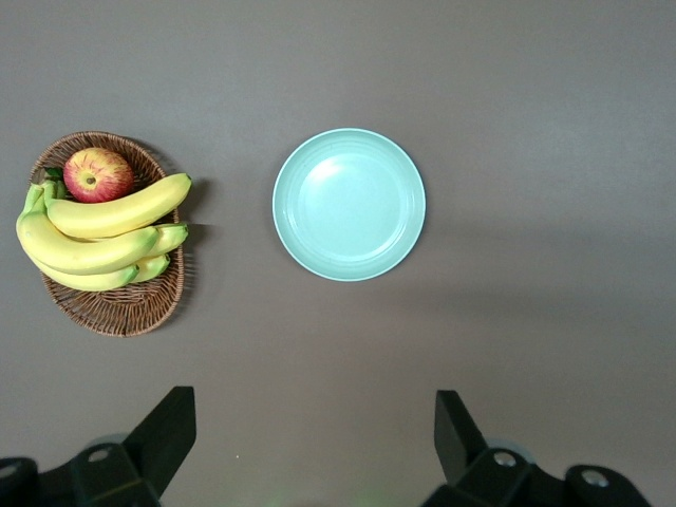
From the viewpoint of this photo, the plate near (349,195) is 55 cm away.
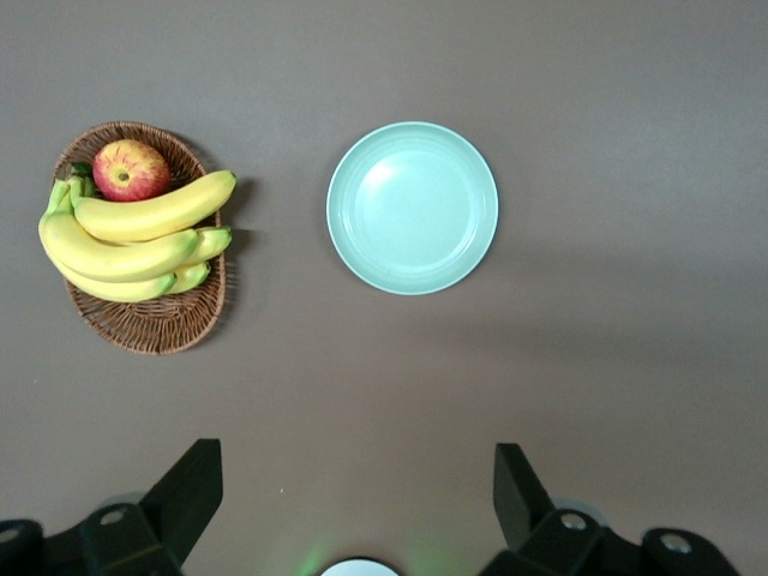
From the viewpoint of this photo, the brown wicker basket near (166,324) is 60 cm away.
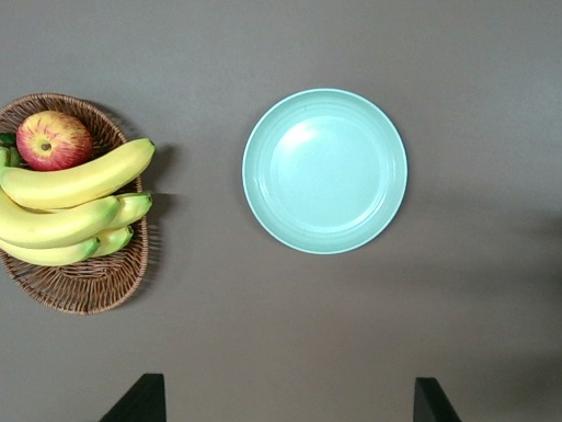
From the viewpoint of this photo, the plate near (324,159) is 53 cm away.
